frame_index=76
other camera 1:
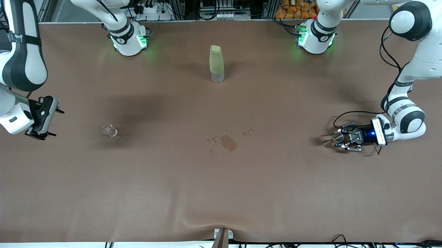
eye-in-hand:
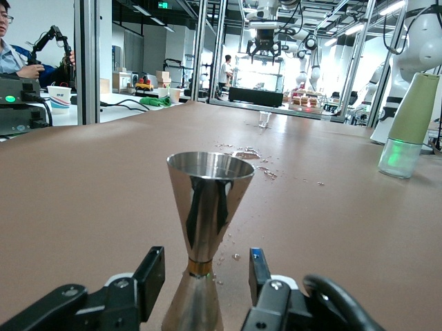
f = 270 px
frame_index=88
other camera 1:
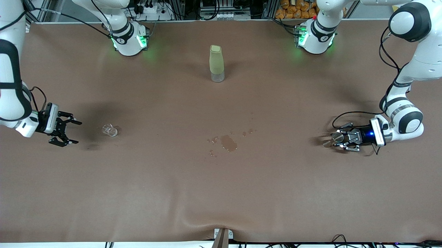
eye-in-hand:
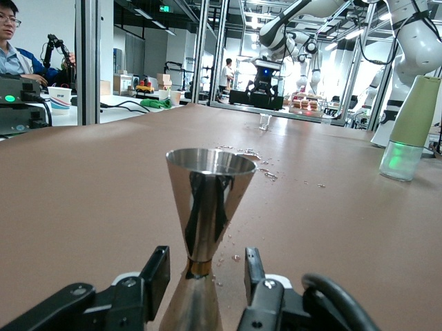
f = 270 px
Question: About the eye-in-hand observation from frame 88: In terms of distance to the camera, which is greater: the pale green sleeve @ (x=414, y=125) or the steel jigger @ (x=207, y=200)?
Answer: the pale green sleeve

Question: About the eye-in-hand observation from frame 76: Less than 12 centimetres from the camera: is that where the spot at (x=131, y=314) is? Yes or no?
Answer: yes

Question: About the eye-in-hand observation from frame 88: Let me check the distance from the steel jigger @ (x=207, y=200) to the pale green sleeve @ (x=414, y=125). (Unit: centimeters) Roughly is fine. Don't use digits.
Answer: sixty-four centimetres

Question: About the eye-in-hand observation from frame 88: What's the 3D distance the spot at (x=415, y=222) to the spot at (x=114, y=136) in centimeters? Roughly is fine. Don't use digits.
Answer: sixty-three centimetres

